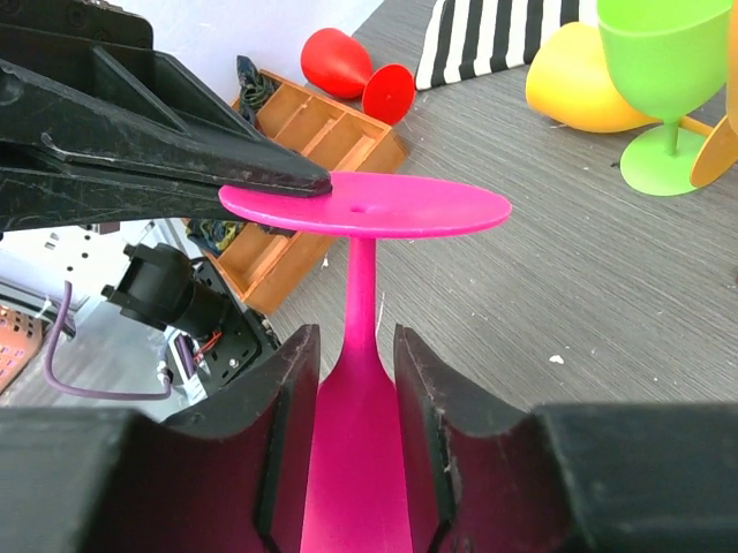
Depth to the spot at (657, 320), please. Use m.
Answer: 0.336m
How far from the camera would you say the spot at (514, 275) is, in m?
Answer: 0.410m
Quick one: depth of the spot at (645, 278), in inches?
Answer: 13.9in
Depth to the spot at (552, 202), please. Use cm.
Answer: 42.1cm
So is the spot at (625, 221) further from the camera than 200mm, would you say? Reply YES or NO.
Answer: YES
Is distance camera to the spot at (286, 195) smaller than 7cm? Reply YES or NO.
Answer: NO
